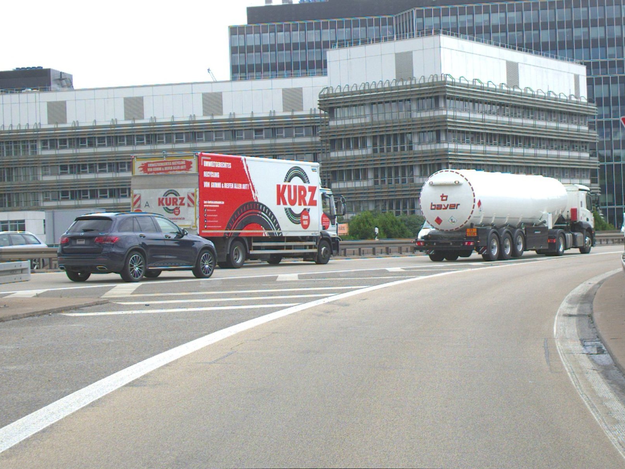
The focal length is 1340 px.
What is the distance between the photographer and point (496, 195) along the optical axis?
49.0 m

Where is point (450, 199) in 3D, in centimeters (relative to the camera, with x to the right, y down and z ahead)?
(497, -125, 4792)

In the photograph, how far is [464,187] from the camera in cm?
4777

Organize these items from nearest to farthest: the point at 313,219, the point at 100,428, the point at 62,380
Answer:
the point at 100,428 < the point at 62,380 < the point at 313,219

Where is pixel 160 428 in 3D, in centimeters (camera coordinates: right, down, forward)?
(-110, 139, 969)

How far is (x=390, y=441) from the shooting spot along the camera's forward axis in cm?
921

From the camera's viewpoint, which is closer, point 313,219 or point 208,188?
point 208,188

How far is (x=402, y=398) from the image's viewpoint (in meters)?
11.4

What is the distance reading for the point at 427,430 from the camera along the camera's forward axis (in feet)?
31.9

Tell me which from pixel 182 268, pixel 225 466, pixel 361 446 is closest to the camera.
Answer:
pixel 225 466

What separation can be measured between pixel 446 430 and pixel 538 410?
1334mm

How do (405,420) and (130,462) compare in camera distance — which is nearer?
(130,462)

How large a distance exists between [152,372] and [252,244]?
29322mm

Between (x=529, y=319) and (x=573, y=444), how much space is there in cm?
1078

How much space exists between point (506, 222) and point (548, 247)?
3.60 m

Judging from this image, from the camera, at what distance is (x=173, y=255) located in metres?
32.0

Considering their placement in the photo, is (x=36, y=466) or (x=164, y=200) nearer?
(x=36, y=466)

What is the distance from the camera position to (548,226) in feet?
177

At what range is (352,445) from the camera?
356 inches

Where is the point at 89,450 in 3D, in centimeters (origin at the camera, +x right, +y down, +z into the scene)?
(-144, 139, 869)

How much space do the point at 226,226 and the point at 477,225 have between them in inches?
431

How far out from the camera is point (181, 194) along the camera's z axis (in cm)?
3955

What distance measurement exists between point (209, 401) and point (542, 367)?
4216mm
